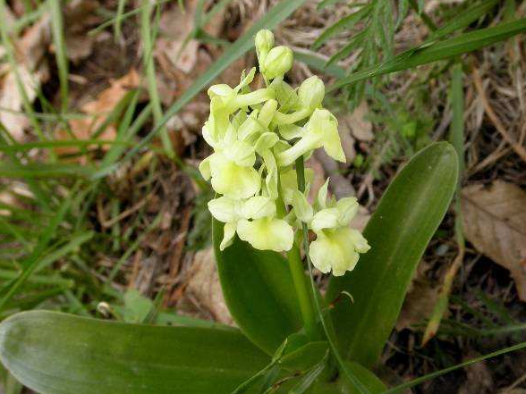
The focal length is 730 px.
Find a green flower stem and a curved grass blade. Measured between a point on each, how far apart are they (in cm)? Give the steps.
Green flower stem: pixel (300, 277), depth ≈ 19.5 cm
Curved grass blade: pixel (461, 43), depth ≈ 20.0 cm
Gap across the image ≈ 7.8 cm
Depth gap = 20.0 − 19.5 = 0.5 cm
Distance = √(gap across the image² + depth gap²) = √(7.8² + 0.5²) = 7.8 cm
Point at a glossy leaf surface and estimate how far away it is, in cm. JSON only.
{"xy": [127, 364], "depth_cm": 21.2}
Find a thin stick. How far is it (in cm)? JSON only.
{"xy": [498, 122], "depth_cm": 26.5}
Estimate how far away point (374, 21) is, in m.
0.21
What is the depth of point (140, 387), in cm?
21.0
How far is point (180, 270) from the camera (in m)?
0.30
